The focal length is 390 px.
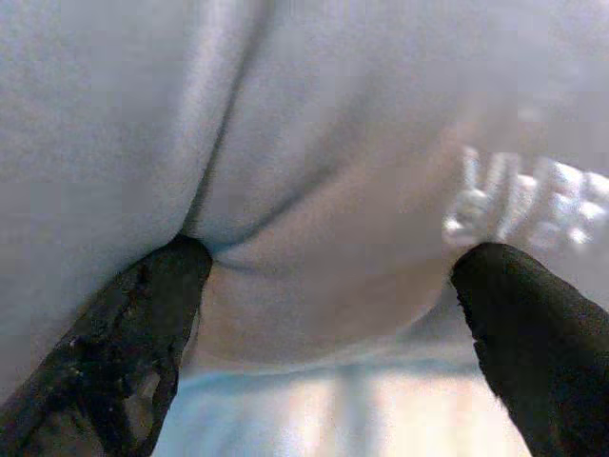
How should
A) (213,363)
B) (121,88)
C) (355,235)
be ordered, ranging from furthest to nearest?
(213,363), (355,235), (121,88)

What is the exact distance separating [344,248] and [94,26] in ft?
0.207

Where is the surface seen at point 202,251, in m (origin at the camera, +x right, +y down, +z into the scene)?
(-0.024, 0.006, 0.090)

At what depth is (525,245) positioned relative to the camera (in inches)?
3.80

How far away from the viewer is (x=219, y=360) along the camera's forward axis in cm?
10.8

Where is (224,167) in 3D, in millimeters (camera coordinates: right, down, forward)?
(-16, -13, 80)

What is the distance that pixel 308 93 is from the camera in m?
0.075

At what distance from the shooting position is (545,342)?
6.9 cm

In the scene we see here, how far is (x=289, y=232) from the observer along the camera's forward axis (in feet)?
0.286

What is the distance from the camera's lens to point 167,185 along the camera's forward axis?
0.249ft

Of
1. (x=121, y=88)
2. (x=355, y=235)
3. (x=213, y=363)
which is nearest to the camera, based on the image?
(x=121, y=88)

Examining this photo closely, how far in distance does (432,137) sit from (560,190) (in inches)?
1.50

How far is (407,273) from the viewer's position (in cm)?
9.6

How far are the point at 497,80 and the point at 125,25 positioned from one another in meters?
0.077

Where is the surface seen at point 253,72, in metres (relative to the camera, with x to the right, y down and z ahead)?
(-0.009, -0.029, 0.073)

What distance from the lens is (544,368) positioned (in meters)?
0.068

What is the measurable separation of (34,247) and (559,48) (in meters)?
0.119

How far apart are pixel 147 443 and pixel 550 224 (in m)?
0.101

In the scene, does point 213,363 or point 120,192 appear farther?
point 213,363

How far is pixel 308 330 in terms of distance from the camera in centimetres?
10.2

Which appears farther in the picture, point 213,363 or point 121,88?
point 213,363

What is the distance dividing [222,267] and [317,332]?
31 mm

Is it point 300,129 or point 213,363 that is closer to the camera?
point 300,129
